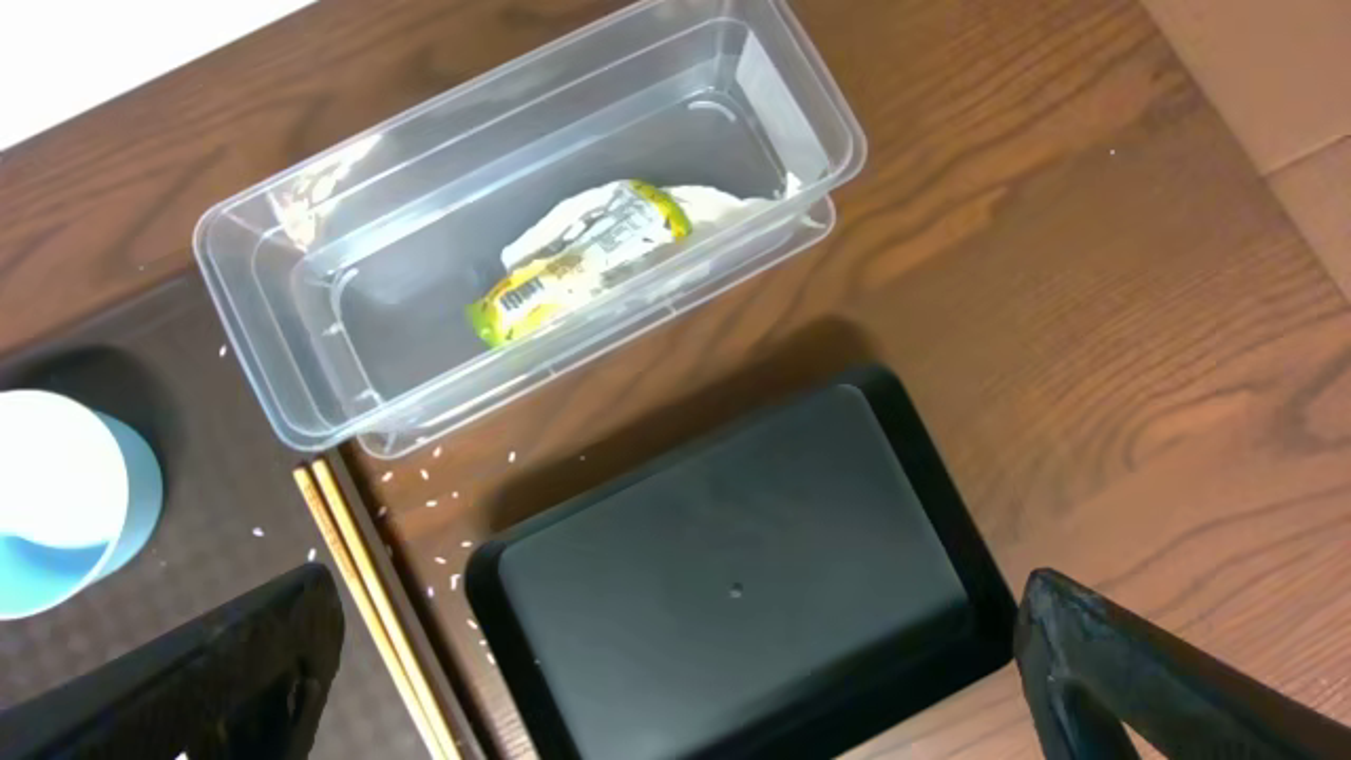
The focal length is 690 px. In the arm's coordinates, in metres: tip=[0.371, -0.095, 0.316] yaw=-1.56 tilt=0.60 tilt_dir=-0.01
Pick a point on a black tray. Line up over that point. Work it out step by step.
Black tray: at (752, 600)
Where the gripper would land: (664, 525)
Gap right in the picture ~ 0.053 m
Gap up in the picture ~ -0.045 m
Picture right, in the arm's axes = (cos(yaw), sin(yaw)) = (cos(-1.56), sin(-1.56)) = (0.011, -1.000)
Picture up, in the arm's axes = (-sin(yaw), cos(yaw)) = (1.000, 0.011)
Move = gap right * picture right + gap up * picture up = 0.053 * (0.011, -1.000) + (-0.045) * (1.000, 0.011) = (-0.044, -0.053) m
Target = tip + move = (0.371, -0.095) + (-0.044, -0.053) = (0.327, -0.148) m
Distance to move = sqrt((-0.044)**2 + (-0.053)**2) = 0.069 m
Already lined up (within 0.02 m)? 0.069 >= 0.02, so no
